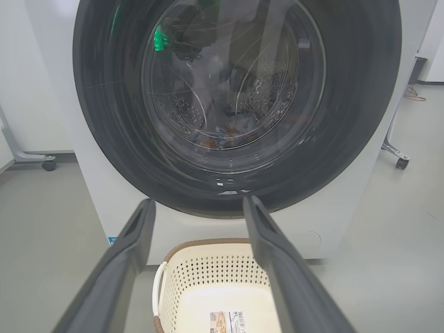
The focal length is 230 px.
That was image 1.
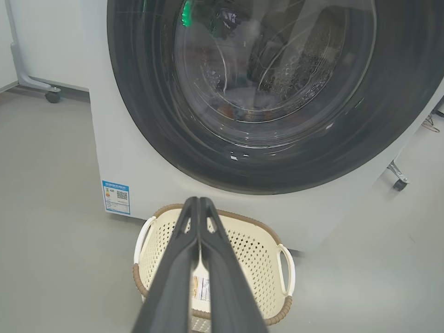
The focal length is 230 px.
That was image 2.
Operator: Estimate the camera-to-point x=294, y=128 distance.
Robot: Somewhere near 39.2 cm.
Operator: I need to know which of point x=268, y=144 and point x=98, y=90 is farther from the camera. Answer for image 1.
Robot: Point x=268, y=144 is further.
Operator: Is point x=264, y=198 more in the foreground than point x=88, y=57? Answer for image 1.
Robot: No.
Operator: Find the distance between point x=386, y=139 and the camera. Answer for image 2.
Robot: Roughly 35.8 cm from the viewpoint.
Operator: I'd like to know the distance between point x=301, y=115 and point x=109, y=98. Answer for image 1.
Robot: The distance is about 29.0 cm.
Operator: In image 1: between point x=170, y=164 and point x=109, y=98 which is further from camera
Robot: Point x=170, y=164 is deeper.
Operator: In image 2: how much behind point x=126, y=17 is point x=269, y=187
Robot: Point x=269, y=187 is farther by 15.3 cm.
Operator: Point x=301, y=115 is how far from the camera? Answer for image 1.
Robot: It's 38.1 cm away.
